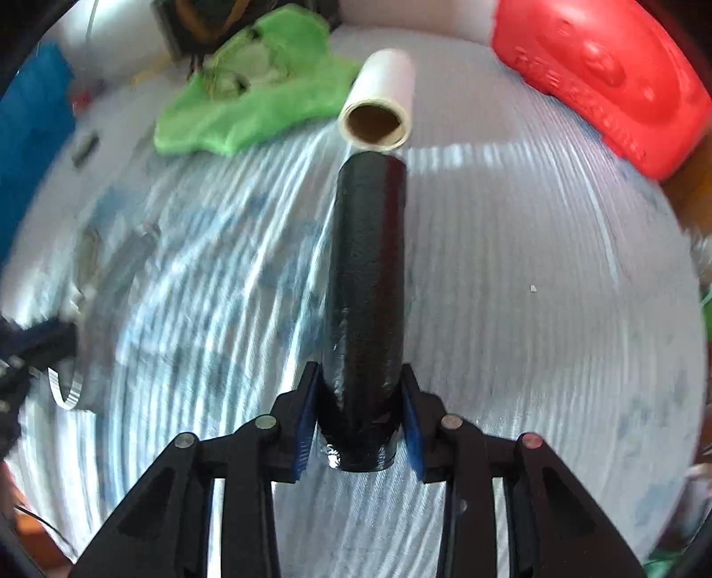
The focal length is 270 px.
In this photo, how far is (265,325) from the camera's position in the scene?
0.433 ft

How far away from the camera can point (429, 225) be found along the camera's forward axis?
147 mm

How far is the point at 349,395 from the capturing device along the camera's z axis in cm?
9.1

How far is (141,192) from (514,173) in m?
0.302

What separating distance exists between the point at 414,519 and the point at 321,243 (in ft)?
0.503

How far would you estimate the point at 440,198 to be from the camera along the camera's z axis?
15.3cm

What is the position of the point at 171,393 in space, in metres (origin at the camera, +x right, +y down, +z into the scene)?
(-0.104, 0.052, 0.121)

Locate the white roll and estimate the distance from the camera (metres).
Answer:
(383, 89), 0.126 metres

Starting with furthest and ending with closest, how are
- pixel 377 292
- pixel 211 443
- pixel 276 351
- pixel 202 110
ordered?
pixel 202 110 > pixel 276 351 > pixel 377 292 > pixel 211 443

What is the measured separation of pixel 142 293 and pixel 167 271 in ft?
0.083

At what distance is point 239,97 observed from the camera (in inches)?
6.38

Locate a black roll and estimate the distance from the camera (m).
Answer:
(370, 276), 0.100 m

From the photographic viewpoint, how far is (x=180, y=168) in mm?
172

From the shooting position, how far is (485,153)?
0.166 metres

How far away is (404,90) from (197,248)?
16.4 centimetres

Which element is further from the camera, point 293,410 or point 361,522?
point 361,522

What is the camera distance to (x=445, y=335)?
0.128 meters

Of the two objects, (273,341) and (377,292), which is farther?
(273,341)

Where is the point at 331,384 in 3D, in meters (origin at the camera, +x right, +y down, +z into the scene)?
(-0.009, 0.030, 0.095)
